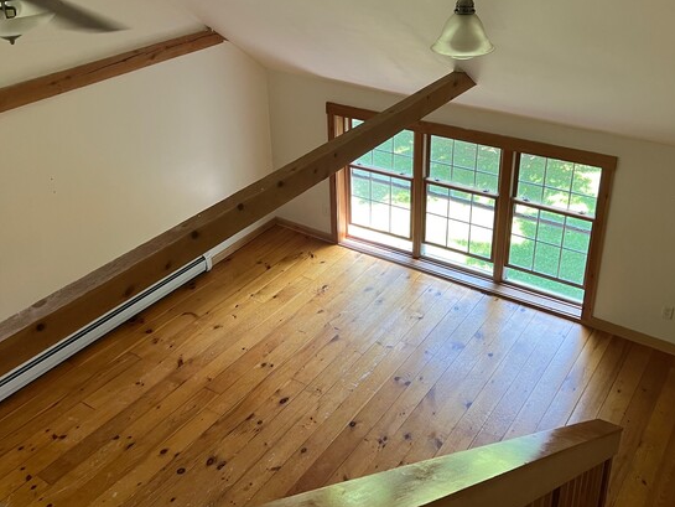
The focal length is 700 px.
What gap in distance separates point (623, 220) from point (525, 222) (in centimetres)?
93

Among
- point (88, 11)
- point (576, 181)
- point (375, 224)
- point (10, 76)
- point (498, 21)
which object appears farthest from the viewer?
point (375, 224)

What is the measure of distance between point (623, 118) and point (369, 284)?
3049 mm

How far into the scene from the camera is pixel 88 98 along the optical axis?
582 centimetres

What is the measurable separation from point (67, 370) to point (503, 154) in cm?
424

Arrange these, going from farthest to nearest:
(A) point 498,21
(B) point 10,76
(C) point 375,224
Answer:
(C) point 375,224 > (B) point 10,76 > (A) point 498,21

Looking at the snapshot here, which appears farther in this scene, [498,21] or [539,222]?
[539,222]

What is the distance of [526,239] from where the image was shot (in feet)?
21.9

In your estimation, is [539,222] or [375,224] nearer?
[539,222]

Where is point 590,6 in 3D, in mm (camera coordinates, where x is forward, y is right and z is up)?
(3545, 1308, 1275)

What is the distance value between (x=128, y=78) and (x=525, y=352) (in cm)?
420

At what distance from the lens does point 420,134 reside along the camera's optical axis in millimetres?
6802

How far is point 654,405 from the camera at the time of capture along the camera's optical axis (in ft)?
18.3

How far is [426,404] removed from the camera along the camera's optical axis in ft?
18.7

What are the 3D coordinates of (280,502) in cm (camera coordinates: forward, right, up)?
(120, -9, -41)

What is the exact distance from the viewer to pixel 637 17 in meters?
3.49

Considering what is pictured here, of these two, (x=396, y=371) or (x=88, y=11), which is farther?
(x=396, y=371)

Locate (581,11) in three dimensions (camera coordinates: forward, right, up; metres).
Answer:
(3.62, 1.29, 1.28)

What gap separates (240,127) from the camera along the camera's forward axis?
7.50 meters

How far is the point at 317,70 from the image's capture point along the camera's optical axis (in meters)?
6.76

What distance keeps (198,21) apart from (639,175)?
4148mm

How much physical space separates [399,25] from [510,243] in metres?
2.85

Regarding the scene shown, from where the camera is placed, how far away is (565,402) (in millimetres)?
5645
